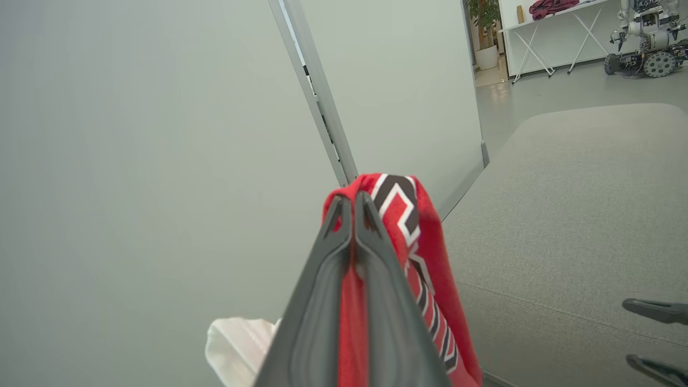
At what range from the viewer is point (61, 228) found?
0.368 m

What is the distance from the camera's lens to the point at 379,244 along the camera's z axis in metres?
0.082

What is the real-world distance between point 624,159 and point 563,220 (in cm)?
30.9

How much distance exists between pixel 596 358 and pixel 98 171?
2.697ft

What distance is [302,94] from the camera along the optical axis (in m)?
0.661

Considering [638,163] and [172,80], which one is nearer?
[172,80]

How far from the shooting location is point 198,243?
1.668 feet

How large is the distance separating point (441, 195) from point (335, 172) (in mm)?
613

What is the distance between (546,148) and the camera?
32.74 inches

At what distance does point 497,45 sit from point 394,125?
4783mm

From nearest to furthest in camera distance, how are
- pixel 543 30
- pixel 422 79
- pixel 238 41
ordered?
pixel 238 41
pixel 422 79
pixel 543 30

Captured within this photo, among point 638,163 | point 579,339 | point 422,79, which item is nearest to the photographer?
point 579,339

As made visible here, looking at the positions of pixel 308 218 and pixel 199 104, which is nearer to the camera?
pixel 199 104

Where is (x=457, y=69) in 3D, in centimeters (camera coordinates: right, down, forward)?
(52.3, -53.5, 120.8)

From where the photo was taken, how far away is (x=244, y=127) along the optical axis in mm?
562

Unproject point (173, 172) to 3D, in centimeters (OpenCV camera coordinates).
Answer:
(-31.2, -2.2, 47.3)

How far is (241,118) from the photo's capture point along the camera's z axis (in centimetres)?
55.7

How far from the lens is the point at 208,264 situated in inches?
20.56

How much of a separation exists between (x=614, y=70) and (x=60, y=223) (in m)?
3.958

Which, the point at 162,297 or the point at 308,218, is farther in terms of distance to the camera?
the point at 308,218

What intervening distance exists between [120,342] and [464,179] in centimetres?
135.0

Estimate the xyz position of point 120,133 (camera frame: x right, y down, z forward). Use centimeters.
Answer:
(-36.4, -8.3, 41.2)

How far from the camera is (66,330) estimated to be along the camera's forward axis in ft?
1.229
